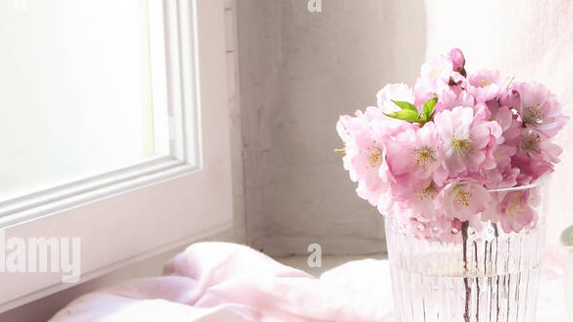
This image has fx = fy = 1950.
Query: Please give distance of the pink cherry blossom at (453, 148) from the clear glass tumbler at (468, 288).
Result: About 7.9 centimeters
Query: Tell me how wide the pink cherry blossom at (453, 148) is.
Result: About 9.5 centimeters
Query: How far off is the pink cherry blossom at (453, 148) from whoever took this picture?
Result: About 85.3 centimeters
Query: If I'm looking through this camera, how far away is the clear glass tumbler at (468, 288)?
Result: About 90.8 centimeters
